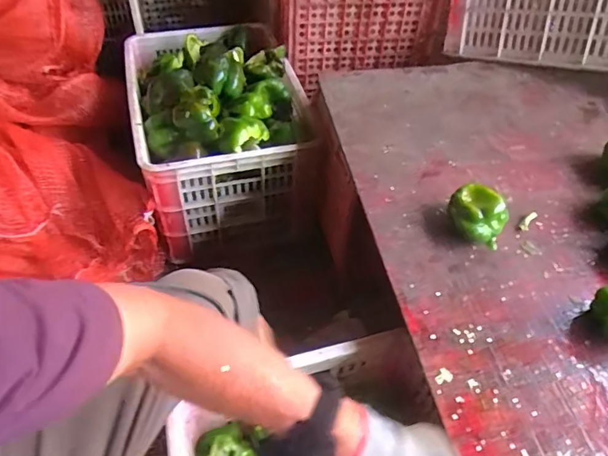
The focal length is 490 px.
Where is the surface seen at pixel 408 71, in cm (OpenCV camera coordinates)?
(22.2, -33.1, 103.1)

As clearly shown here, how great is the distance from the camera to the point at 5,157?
1.003m

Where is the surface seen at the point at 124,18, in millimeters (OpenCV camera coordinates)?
(-629, -734, 1709)

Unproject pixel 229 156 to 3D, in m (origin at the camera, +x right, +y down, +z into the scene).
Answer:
(-0.144, -0.138, 0.938)

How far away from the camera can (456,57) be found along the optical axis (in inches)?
42.38

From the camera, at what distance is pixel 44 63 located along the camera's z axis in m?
1.272

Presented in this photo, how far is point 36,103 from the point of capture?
3.869 feet

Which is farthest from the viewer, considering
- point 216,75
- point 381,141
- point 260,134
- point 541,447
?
point 216,75

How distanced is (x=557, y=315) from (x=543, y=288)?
0.137 feet

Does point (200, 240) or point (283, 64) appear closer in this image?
point (200, 240)

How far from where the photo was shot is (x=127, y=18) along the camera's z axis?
1.691 m

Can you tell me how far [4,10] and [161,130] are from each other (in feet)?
1.893

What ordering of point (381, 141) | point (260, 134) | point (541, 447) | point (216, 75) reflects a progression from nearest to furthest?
1. point (541, 447)
2. point (381, 141)
3. point (260, 134)
4. point (216, 75)

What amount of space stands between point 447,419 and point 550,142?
1.897 ft

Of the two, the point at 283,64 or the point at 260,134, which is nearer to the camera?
the point at 260,134

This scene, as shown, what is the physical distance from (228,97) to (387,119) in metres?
0.351

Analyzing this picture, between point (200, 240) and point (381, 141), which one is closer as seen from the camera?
point (381, 141)

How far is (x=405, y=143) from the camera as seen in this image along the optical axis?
0.862 metres

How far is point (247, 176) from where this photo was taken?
3.201ft

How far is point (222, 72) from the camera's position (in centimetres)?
107.5

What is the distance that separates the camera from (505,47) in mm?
1025

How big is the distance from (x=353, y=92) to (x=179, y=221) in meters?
0.450

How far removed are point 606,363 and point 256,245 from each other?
70.4cm
